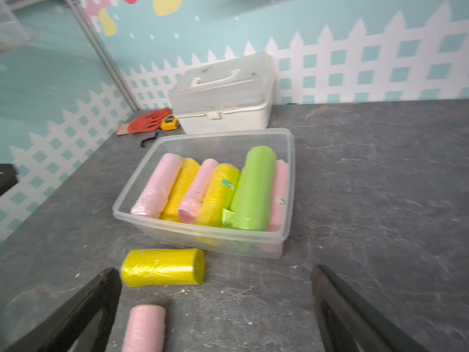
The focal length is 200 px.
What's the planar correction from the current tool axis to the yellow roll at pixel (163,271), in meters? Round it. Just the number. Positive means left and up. (+0.08, -0.18)
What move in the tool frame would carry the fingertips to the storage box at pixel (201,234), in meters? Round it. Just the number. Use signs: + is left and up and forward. (+0.02, -0.11, +0.14)
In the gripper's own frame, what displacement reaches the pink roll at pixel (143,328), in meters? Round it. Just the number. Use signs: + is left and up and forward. (+0.10, -0.21, +0.08)
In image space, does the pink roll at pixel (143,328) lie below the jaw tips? yes
